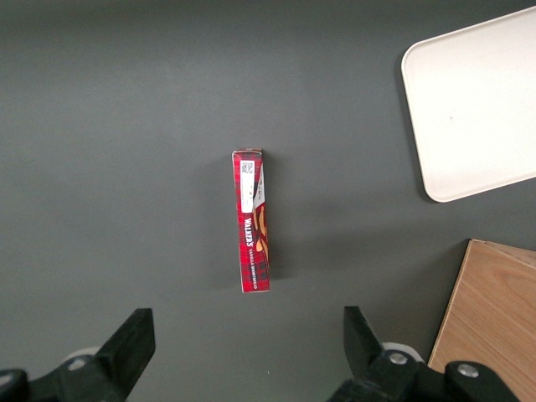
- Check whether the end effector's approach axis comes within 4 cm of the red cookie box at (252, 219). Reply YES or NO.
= YES
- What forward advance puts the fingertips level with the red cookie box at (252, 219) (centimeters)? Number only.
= 29.9
